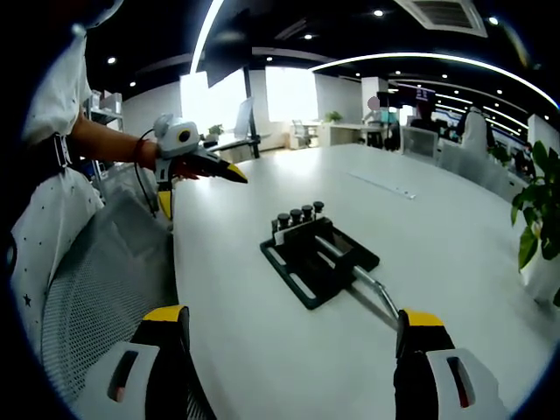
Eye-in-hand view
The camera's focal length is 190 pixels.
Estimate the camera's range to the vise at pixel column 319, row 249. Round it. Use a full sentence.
The depth of the vise at pixel column 319, row 249 is 10 inches.
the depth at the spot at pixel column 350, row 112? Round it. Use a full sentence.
Along the camera's viewing axis, the spot at pixel column 350, row 112 is 201 inches out.
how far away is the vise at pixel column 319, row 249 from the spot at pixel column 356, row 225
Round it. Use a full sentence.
Going straight from the spot at pixel column 356, row 225 to the vise at pixel column 319, row 249 covers 5 inches.
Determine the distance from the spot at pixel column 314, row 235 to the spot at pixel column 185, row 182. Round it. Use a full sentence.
The spot at pixel column 314, row 235 and the spot at pixel column 185, row 182 are 27 inches apart.
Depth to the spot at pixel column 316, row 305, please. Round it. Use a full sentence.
The camera depth at the spot at pixel column 316, row 305 is 8 inches.
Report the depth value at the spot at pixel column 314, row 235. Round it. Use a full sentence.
The spot at pixel column 314, row 235 appears at a camera distance of 11 inches.
